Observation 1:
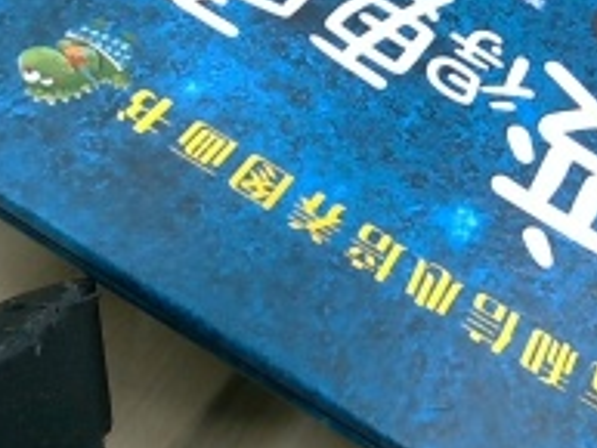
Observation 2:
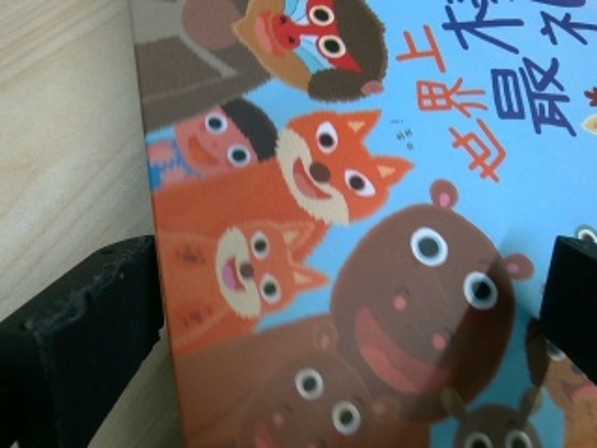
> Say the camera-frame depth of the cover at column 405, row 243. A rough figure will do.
about 9 cm
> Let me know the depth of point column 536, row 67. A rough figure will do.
about 12 cm
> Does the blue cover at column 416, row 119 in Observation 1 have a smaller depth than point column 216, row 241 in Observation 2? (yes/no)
no
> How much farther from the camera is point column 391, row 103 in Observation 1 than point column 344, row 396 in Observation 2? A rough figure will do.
3 cm
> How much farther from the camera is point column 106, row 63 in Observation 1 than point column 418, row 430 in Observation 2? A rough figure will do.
2 cm
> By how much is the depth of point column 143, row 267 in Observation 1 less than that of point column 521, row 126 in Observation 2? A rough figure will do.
2 cm
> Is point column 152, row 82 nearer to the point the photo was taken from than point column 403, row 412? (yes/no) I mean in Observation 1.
no
